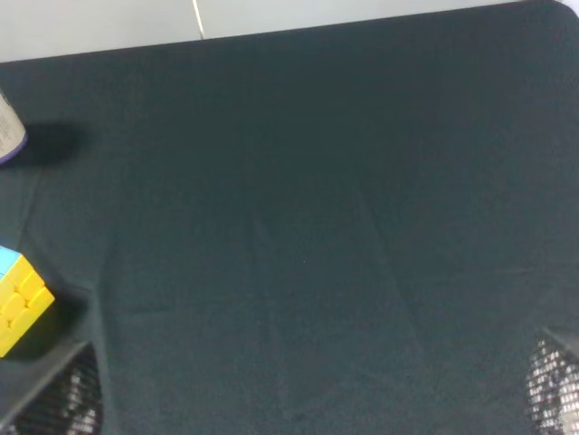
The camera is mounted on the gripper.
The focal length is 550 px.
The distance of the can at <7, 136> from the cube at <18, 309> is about 19.3 cm.
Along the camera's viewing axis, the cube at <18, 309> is 38.8 cm out.
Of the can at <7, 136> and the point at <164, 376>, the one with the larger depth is the can at <7, 136>.
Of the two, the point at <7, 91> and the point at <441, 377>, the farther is the point at <7, 91>.
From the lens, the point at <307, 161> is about 50.3 cm away.
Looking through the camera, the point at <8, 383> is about 37.8 cm away.
